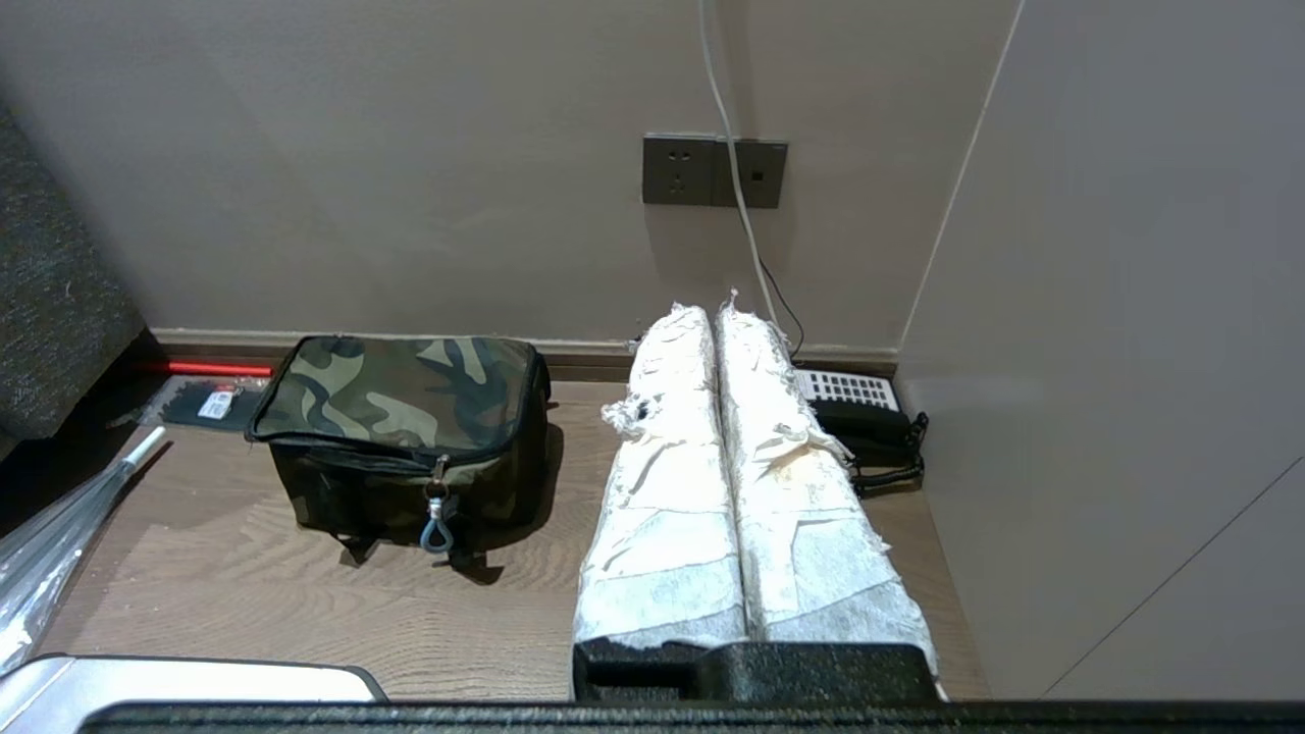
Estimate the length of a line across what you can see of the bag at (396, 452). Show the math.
Real size ≈ 26.1 cm
Edge pixels: (395, 541), (398, 339)
Apparent size = √((398 − 395)² + (541 − 339)²) = 202 px
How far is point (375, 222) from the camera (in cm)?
87.9
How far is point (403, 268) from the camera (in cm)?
93.2
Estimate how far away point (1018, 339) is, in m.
0.69
